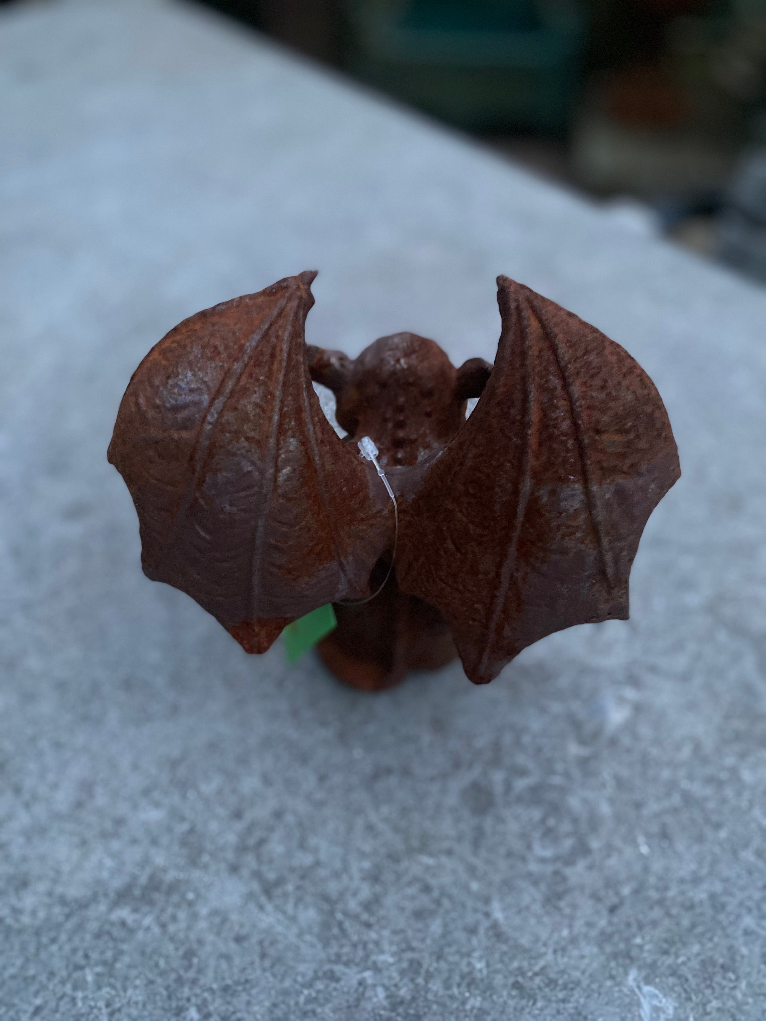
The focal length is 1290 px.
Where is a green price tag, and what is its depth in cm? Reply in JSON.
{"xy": [308, 631], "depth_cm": 50.1}
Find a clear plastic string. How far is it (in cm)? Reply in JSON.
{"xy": [373, 456], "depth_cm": 45.4}
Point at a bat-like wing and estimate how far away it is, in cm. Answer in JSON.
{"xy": [540, 488], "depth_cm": 41.0}
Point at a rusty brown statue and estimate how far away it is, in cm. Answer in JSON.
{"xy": [447, 473], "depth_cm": 42.8}
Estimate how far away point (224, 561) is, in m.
0.42
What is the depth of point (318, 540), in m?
0.43
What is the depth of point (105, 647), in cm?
56.7
